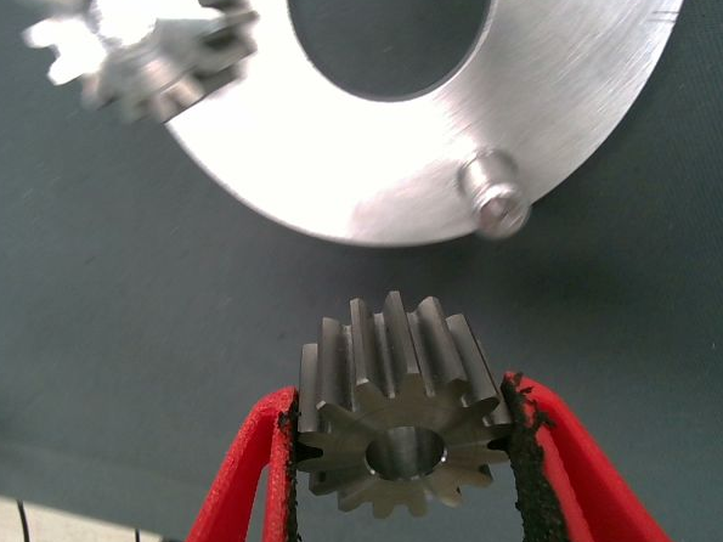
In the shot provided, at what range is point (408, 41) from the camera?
120mm

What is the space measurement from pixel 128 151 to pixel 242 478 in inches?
4.34

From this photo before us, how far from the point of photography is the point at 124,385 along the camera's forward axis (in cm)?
19.5

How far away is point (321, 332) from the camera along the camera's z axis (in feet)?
0.31

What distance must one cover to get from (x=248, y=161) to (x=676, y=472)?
21.9 cm

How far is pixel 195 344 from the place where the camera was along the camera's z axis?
18.0cm

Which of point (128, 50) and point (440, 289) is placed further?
point (440, 289)

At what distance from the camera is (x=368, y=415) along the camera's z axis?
83mm

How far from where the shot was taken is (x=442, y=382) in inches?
3.16

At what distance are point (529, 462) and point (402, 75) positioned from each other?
0.322 ft

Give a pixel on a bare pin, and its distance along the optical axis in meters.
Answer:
(496, 193), 0.111 meters

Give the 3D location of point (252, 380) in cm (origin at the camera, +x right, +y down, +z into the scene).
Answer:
(-4.4, 4.4, 18.9)

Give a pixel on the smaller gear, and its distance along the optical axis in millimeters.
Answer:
(399,423), 84 millimeters

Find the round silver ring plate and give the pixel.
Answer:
[574,118]

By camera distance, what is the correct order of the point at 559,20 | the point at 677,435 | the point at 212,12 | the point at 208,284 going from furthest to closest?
1. the point at 677,435
2. the point at 208,284
3. the point at 559,20
4. the point at 212,12

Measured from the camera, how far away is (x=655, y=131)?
0.13 meters

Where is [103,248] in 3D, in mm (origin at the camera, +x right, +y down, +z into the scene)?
(-89, -8, 161)

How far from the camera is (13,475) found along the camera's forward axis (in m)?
0.24

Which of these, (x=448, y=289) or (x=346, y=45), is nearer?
(x=346, y=45)

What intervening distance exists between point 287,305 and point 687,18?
14.2cm
